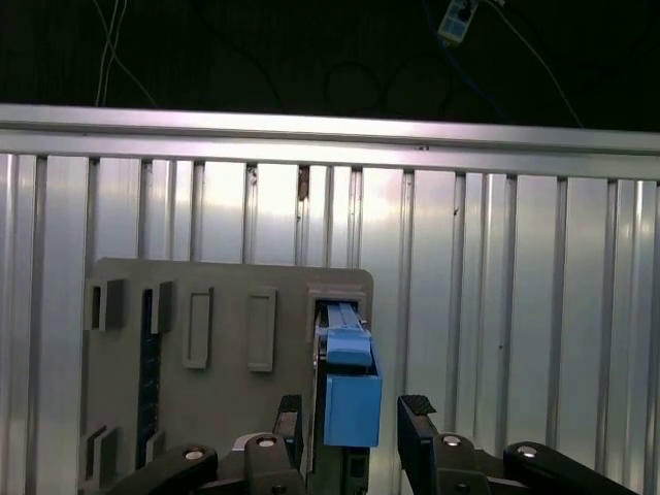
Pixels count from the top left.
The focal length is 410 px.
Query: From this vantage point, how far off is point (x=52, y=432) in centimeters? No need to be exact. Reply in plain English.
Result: Approximately 31 centimetres.
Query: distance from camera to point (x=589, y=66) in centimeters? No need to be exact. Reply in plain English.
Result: Close to 114 centimetres.
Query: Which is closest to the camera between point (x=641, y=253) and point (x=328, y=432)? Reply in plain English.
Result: Point (x=328, y=432), it seems.
